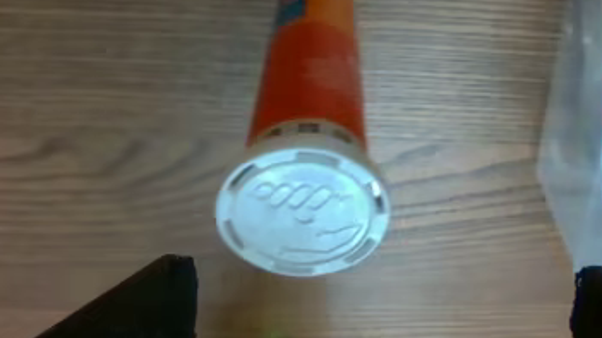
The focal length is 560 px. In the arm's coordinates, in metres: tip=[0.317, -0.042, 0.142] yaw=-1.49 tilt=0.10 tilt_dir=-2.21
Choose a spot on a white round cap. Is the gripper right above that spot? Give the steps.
White round cap: at (302, 199)
Going straight down, the gripper lands at: (372, 218)
Offset right in the picture ≈ -0.014 m
Offset up in the picture ≈ 0.005 m
Picture right, in the arm's axes = (cos(yaw), sin(yaw)) = (cos(-1.49), sin(-1.49)) = (0.081, -0.997)
Picture up, in the arm's axes = (-sin(yaw), cos(yaw)) = (0.997, 0.081)
Move = offset right · picture right + offset up · picture up = -0.014 · (0.081, -0.997) + 0.005 · (0.997, 0.081) = (0.004, 0.014) m
Target = tip + move = (0.317, -0.042) + (0.004, 0.014) = (0.321, -0.028) m
Length of the move = √(0.004² + 0.014²) = 0.015 m
Lined up (within 0.02 m)? 0.015 < 0.02, so yes
